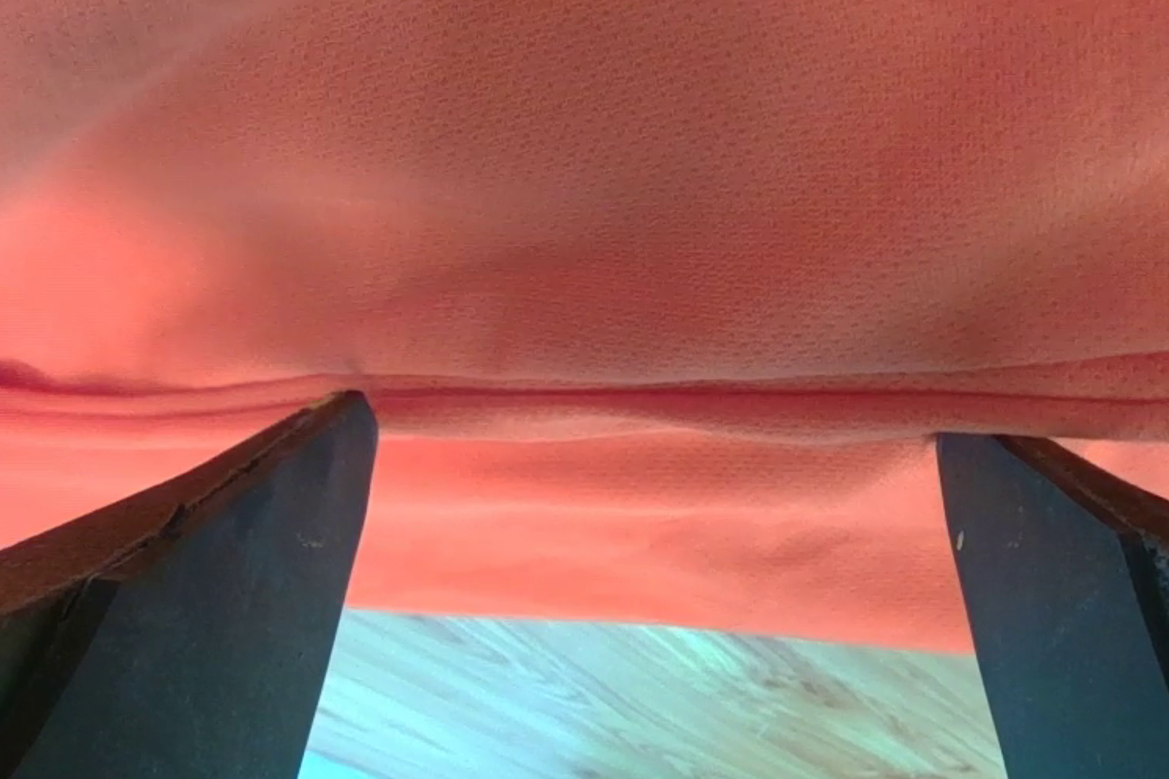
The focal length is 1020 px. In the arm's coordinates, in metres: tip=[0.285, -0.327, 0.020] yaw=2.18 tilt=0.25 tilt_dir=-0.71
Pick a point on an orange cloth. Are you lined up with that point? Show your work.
Orange cloth: pixel (749, 101)
Going straight down, the gripper lands at: (657, 426)
Offset right in the picture ≈ 0.008 m
Offset up in the picture ≈ 0.058 m
Picture right, in the arm's axes = (cos(yaw), sin(yaw)) = (cos(2.18), sin(2.18)) = (-0.572, 0.820)
Picture up, in the arm's axes = (-sin(yaw), cos(yaw)) = (-0.820, -0.572)
Move = offset right · picture right + offset up · picture up = 0.008 · (-0.572, 0.820) + 0.058 · (-0.820, -0.572) = (-0.052, -0.027) m
Target = tip + move = (0.285, -0.327) + (-0.052, -0.027) = (0.233, -0.354) m
Length of the move = √((-0.052)² + (-0.027)²) = 0.059 m
Lined up (within 0.02 m)? 0.059 ≥ 0.02, so no
